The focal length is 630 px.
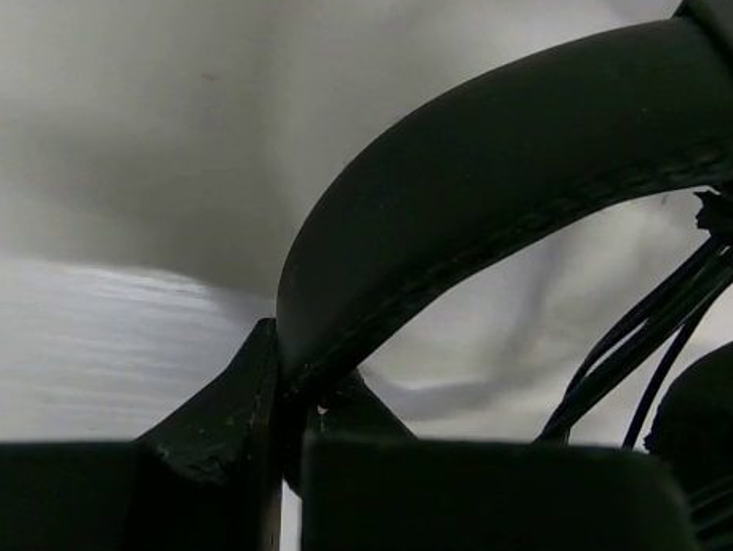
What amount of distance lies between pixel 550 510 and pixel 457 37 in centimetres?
12.2

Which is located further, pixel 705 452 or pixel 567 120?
pixel 705 452

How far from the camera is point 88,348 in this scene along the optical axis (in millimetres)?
142

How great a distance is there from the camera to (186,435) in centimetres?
8.1

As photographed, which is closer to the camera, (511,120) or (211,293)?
(511,120)

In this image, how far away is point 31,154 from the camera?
10.9 cm

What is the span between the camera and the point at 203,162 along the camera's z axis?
12.7 centimetres

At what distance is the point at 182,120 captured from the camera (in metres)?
0.119

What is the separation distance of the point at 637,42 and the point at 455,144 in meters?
0.025

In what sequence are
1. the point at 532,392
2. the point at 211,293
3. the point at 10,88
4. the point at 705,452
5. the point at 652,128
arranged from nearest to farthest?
1. the point at 652,128
2. the point at 10,88
3. the point at 211,293
4. the point at 705,452
5. the point at 532,392

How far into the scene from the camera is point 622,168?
7.0 centimetres

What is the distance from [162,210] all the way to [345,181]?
0.178 feet

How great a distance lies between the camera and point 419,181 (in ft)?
0.266

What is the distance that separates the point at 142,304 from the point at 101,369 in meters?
0.021

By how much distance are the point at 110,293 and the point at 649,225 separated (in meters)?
0.175

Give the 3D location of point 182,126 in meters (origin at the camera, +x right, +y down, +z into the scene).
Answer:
(-0.036, -0.029, 0.120)

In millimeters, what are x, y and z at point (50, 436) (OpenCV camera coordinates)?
(-79, 41, 153)

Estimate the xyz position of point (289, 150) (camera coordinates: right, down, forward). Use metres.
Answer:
(-0.017, -0.027, 0.135)

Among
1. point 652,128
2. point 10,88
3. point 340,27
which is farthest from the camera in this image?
point 340,27

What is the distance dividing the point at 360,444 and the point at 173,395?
0.141 meters

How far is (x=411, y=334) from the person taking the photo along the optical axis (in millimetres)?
195

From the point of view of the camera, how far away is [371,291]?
82 mm

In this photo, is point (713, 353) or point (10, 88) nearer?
point (10, 88)
